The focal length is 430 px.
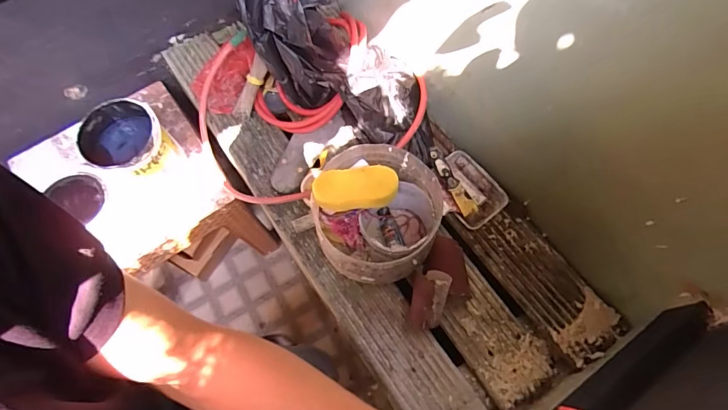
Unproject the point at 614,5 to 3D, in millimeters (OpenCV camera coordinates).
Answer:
(315, -250, 541)

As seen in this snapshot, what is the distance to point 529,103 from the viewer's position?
790 millimetres

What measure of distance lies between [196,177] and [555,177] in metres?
0.876

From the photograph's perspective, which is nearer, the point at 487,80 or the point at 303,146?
the point at 487,80

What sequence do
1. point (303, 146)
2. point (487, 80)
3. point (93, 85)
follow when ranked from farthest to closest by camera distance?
point (93, 85) → point (303, 146) → point (487, 80)

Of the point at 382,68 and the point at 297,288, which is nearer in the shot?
the point at 382,68

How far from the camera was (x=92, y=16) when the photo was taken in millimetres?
984

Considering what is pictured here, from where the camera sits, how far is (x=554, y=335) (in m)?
0.902

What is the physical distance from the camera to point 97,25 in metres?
1.009

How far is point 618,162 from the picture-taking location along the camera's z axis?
690 millimetres

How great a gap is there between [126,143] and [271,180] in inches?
15.13

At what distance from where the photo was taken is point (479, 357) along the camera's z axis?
90.5 centimetres

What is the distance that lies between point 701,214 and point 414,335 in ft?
1.805

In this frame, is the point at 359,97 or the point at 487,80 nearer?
the point at 487,80

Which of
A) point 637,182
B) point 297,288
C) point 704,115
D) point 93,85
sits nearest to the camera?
point 704,115

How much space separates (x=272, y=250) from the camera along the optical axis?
61.25 inches

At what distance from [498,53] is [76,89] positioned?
1072 mm

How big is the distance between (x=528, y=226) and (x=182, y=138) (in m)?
0.951

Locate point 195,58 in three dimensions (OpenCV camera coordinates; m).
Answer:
(-0.476, -0.416, 1.219)

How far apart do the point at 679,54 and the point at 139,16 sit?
3.612ft

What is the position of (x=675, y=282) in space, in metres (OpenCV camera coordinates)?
(0.519, 0.130, 0.718)

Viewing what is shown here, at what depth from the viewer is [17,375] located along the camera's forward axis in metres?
0.213

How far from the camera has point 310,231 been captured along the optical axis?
3.273 feet
